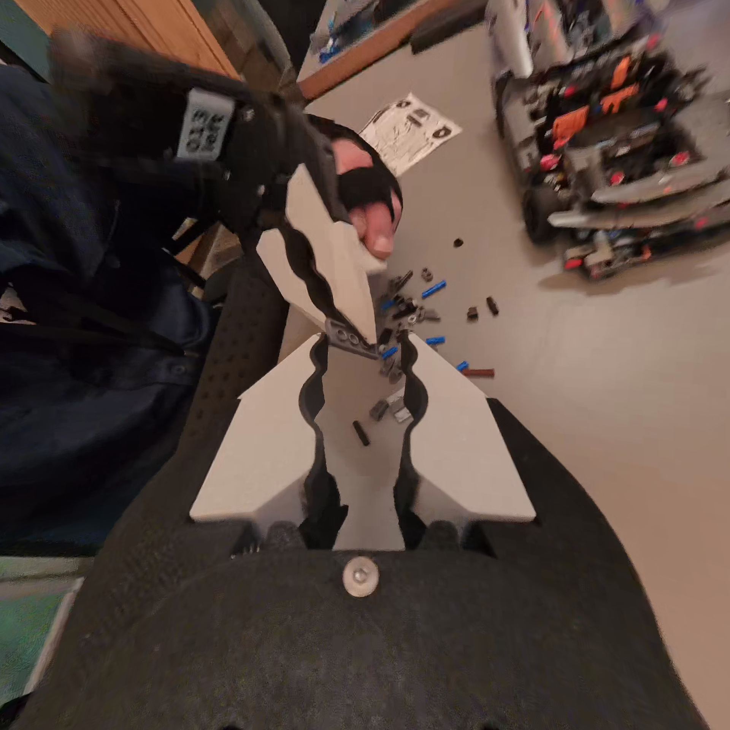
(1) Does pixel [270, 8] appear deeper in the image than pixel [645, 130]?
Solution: Yes.
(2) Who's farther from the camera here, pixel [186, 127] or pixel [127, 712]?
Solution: Pixel [186, 127].
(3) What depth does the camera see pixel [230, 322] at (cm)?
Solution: Approximately 37.5 centimetres.
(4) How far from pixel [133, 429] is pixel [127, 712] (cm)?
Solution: Approximately 34.2 centimetres.
